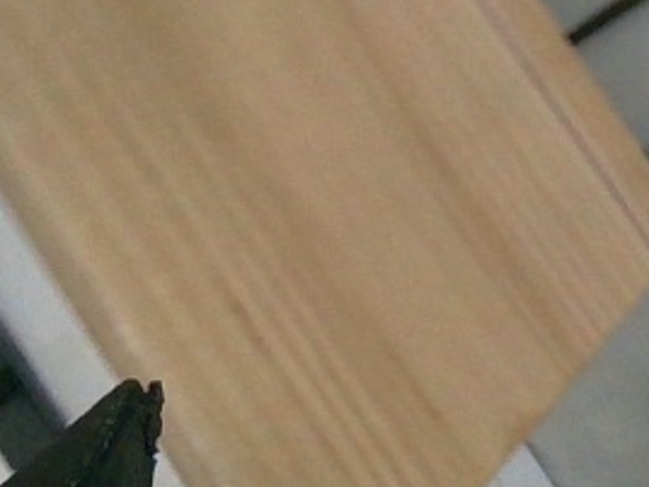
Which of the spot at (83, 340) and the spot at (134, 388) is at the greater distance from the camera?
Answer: spot at (83, 340)
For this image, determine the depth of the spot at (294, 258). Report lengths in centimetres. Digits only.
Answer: 24.4
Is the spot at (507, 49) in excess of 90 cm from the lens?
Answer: no
